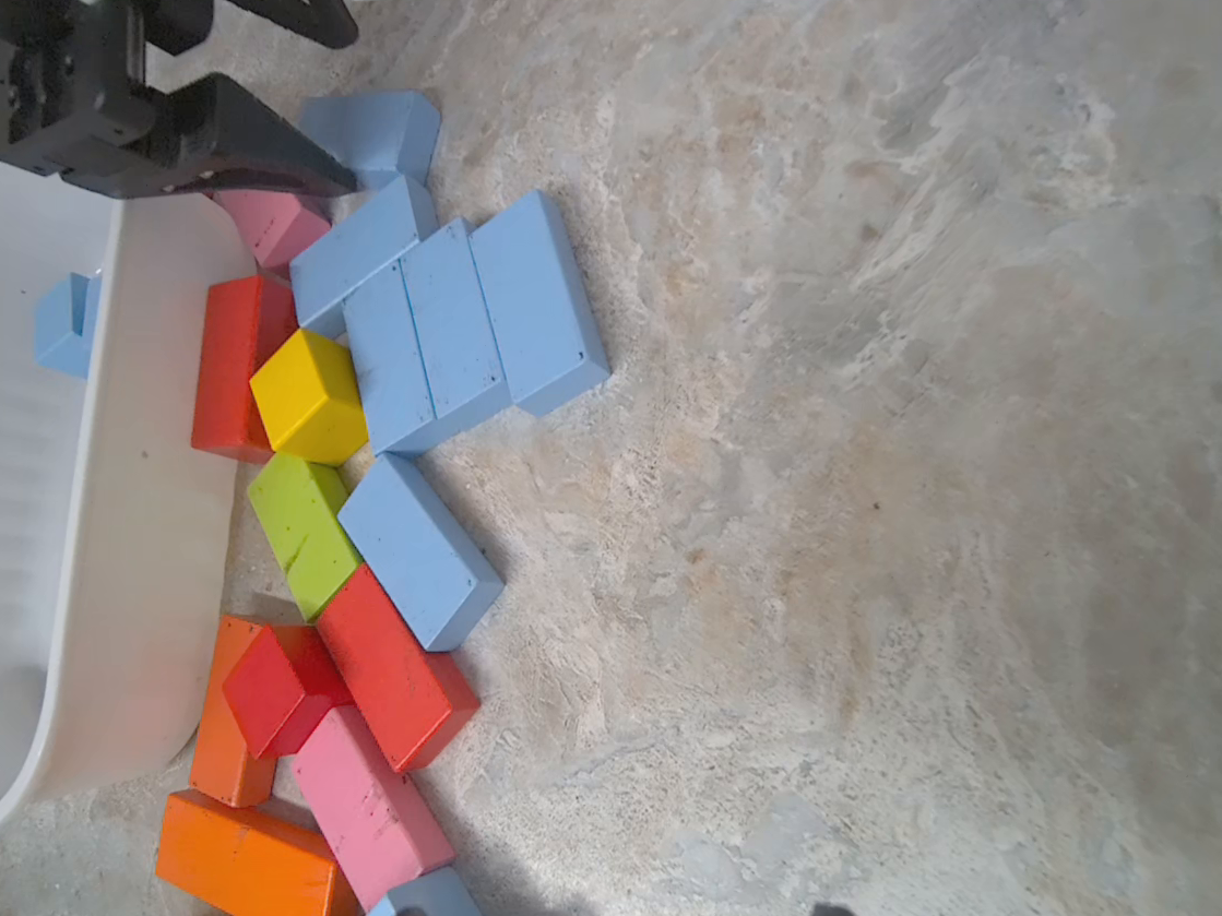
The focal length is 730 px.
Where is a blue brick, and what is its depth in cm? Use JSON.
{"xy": [442, 583], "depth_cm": 23.5}
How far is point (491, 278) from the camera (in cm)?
24.4
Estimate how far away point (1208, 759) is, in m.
0.15
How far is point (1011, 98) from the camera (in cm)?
18.9
